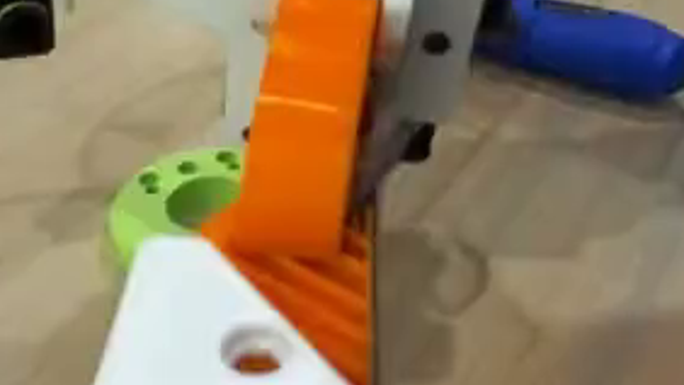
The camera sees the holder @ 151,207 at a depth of 40.3 centimetres.
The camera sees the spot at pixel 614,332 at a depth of 37.4 centimetres.
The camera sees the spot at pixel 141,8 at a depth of 59.0 centimetres.
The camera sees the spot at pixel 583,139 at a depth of 48.1 centimetres.
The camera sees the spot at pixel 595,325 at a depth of 37.8 centimetres.
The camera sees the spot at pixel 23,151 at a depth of 46.9 centimetres.
